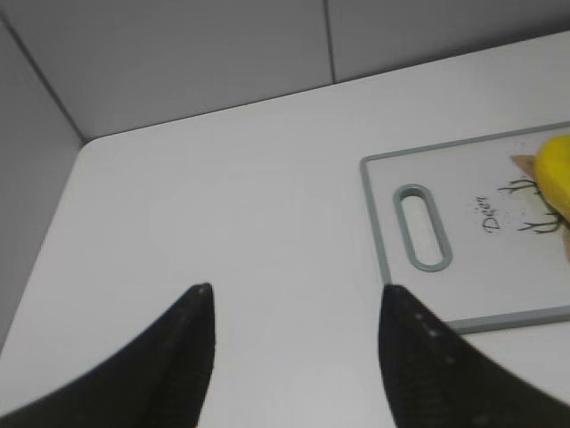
If the end effector travels 10 cm straight along where it's pointed, does it stop short of the board at (463, 268)? Return a boolean.
true
Compared with the jaws, is the board at (463, 268) on the left or the right?
Right, I think.
